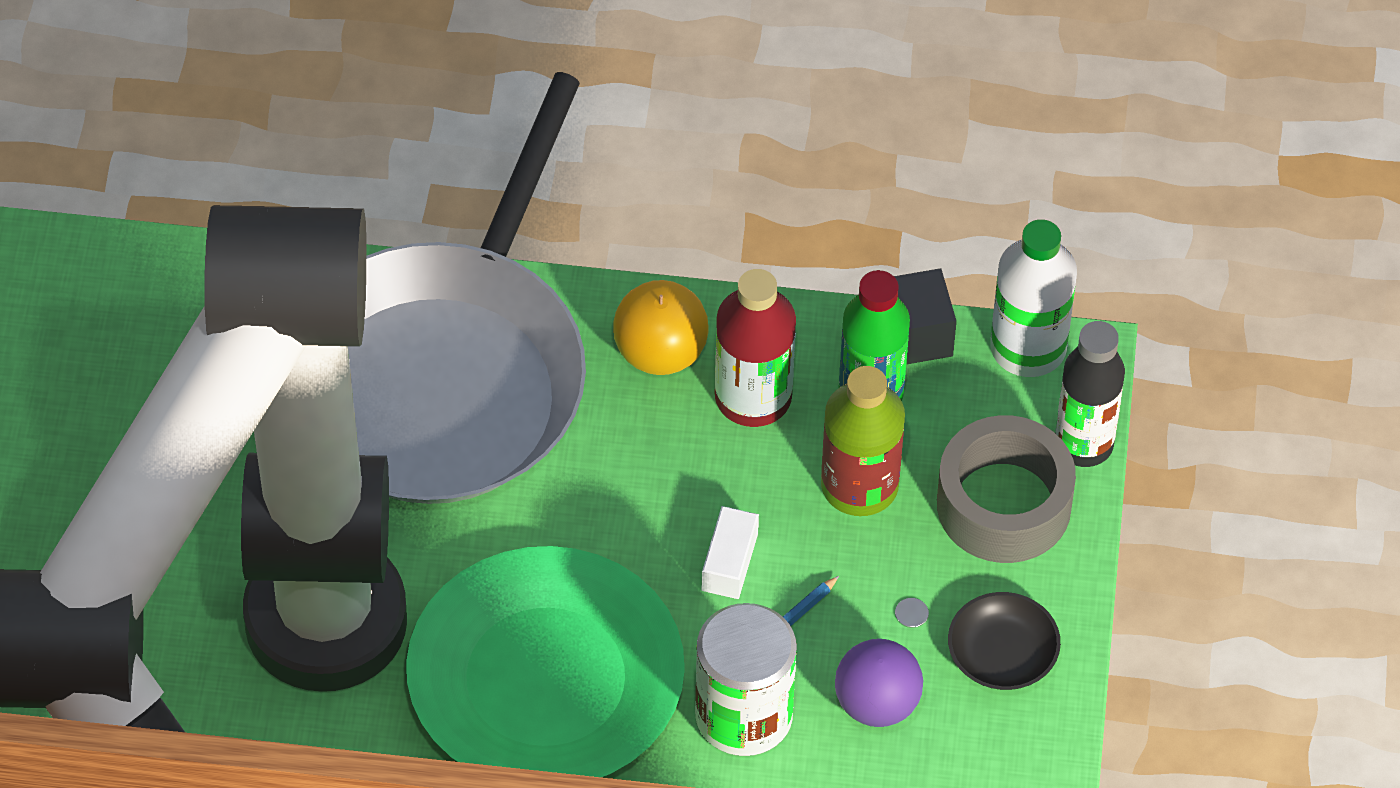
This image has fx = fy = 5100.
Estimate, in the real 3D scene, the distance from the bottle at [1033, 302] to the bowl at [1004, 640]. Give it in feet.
0.9

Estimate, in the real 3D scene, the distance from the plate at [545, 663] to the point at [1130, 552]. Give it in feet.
3.6

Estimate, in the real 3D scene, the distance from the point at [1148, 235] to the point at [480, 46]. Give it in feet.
2.3

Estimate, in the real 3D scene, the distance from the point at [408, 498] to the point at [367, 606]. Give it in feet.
0.3

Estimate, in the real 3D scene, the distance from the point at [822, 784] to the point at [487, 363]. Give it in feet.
1.5

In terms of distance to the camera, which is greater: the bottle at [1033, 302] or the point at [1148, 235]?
point at [1148, 235]

